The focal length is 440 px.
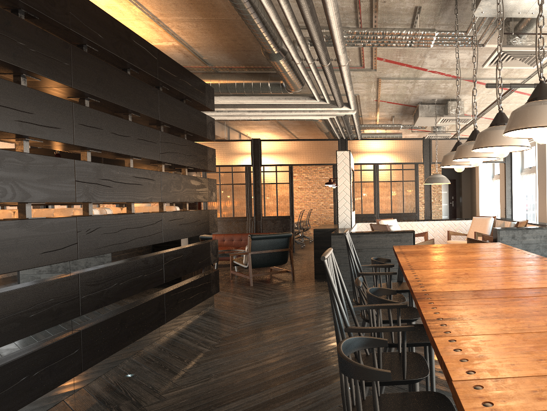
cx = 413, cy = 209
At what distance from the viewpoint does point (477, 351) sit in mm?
1372

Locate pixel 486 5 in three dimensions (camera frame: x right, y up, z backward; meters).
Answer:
(0.60, 1.69, -3.69)

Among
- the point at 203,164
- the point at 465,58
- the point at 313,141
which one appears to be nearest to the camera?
the point at 203,164

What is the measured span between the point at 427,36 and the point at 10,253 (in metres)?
3.61

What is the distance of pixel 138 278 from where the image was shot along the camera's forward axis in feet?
12.4

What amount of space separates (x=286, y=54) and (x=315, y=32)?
3.42ft

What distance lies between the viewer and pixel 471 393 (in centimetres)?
108

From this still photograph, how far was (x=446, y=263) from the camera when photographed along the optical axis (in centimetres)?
329

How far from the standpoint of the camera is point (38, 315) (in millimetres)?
2645

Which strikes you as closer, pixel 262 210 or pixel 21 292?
pixel 21 292

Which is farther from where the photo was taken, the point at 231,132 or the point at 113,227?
the point at 231,132

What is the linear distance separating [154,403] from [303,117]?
5.55 meters

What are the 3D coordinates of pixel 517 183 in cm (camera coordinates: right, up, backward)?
(267, 68, -1156)

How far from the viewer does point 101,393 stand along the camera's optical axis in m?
3.01

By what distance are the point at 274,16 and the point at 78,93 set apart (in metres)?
1.50

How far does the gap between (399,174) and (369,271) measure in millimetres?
5563

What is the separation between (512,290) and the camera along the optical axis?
2.28 m

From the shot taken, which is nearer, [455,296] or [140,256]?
[455,296]

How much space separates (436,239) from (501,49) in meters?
7.33

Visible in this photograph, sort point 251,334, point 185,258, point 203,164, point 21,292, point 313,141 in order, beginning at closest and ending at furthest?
1. point 21,292
2. point 251,334
3. point 185,258
4. point 203,164
5. point 313,141

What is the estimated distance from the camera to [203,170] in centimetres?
544

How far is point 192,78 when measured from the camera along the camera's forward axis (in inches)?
197

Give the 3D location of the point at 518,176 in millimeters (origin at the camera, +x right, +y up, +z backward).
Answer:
(2716, 860, -11560)
